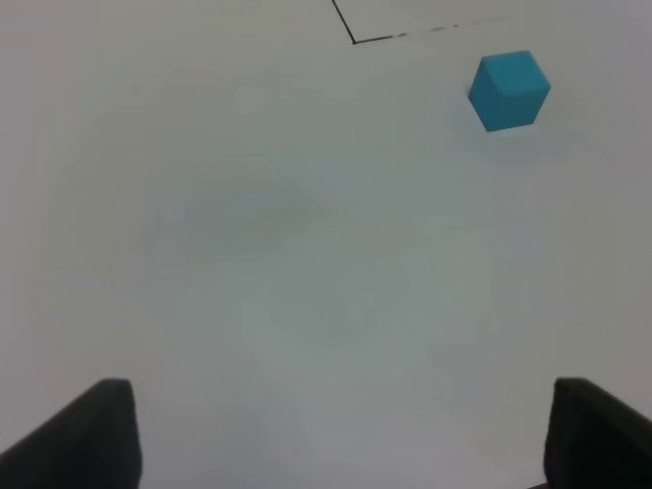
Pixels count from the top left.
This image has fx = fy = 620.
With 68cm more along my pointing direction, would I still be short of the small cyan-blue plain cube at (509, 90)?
no
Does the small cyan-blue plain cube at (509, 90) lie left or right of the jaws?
right
